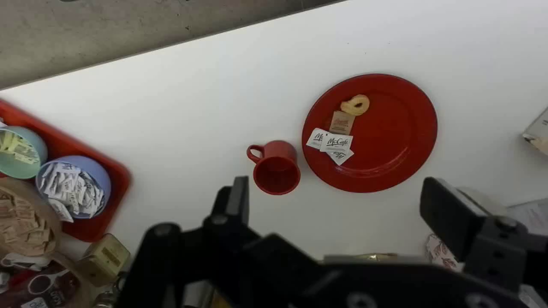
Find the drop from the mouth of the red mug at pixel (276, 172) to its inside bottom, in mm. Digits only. 74
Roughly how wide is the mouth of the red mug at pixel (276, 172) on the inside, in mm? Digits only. 84
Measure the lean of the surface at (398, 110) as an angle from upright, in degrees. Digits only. 87
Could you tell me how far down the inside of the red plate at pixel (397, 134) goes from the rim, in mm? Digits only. 14
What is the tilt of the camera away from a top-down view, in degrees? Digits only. 29
